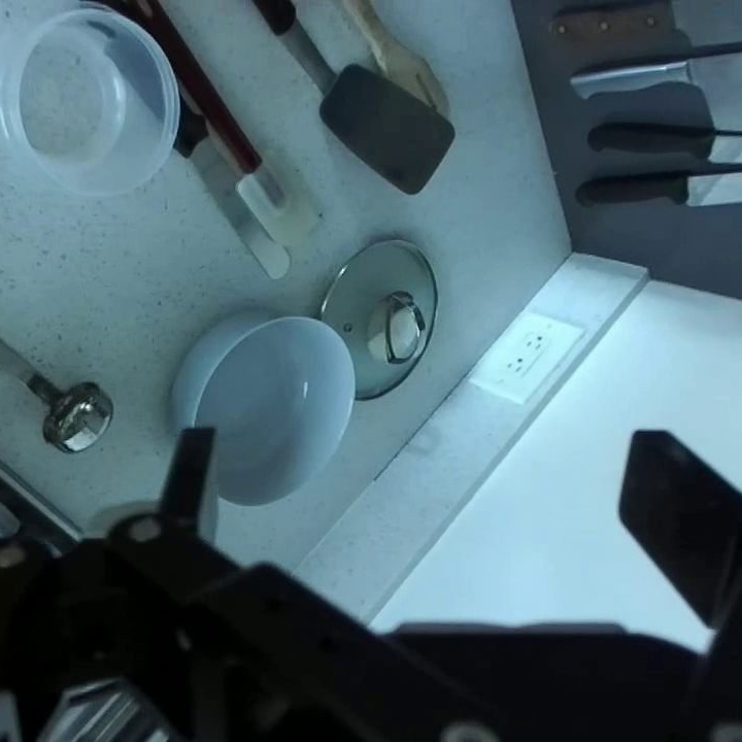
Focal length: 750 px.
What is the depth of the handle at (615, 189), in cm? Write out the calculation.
True span: about 12.6 cm
Edges: (577, 190), (687, 189)
Span in pixels = sqrt((687 - 577)^2 + (190 - 189)^2) = 110 px
Depth = focal length * true span / span in pixels = 750 * 12.6 / 110 = 85.9 cm
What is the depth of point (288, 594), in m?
0.092
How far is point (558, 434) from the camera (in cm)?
84.0
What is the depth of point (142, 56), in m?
0.497
